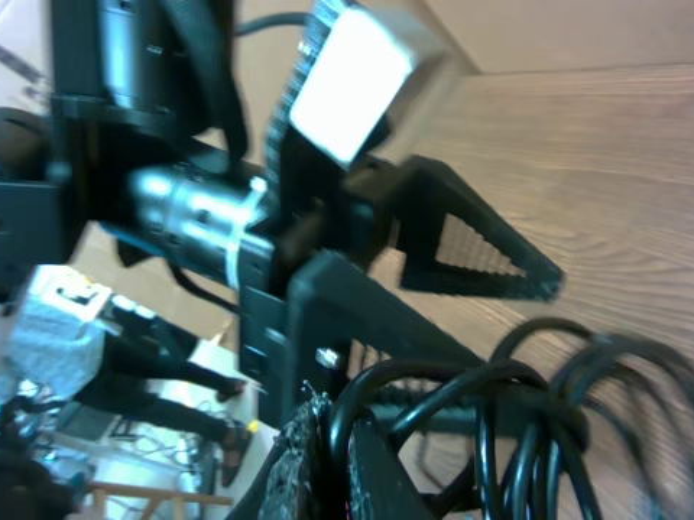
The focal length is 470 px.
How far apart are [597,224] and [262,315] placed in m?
0.52

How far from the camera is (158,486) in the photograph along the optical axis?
2.50 m

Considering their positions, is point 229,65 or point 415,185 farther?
point 415,185

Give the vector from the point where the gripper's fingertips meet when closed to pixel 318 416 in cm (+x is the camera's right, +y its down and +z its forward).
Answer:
(-0.5, -0.6, -1.0)

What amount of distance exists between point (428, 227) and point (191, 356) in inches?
98.34

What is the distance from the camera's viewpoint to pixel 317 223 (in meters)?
0.17

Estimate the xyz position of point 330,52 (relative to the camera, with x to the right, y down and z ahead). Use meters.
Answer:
(-0.005, -0.060, 0.134)

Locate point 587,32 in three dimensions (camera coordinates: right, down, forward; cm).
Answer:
(34.0, -32.1, 65.5)

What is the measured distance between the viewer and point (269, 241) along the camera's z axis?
0.15 meters

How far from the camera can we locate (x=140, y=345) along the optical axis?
228.9 cm

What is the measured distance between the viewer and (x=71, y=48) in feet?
0.57

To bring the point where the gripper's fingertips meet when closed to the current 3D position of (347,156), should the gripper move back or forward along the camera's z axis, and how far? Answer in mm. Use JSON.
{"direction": "forward", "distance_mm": 51}

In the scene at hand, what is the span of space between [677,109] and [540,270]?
506mm

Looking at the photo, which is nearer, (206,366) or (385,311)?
(385,311)

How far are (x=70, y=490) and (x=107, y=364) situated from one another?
204.7cm

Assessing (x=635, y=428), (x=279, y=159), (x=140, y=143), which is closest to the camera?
(x=279, y=159)

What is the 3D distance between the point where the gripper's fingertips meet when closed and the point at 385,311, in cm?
4.6

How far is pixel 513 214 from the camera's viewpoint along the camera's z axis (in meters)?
0.67

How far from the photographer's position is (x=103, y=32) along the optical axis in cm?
17.2

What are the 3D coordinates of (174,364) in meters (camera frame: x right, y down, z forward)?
(-0.893, 0.542, 2.418)

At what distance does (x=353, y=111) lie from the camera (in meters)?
0.14

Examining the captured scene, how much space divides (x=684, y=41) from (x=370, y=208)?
60.8 cm

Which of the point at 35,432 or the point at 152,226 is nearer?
the point at 152,226

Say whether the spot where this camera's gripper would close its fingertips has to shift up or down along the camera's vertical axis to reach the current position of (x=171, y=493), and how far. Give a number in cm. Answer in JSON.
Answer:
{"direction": "down", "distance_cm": 103.0}

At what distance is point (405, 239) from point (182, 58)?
0.12 meters

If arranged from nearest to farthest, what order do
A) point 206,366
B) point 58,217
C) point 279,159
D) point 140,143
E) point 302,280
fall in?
point 302,280 → point 279,159 → point 58,217 → point 140,143 → point 206,366

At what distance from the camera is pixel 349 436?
0.08 m
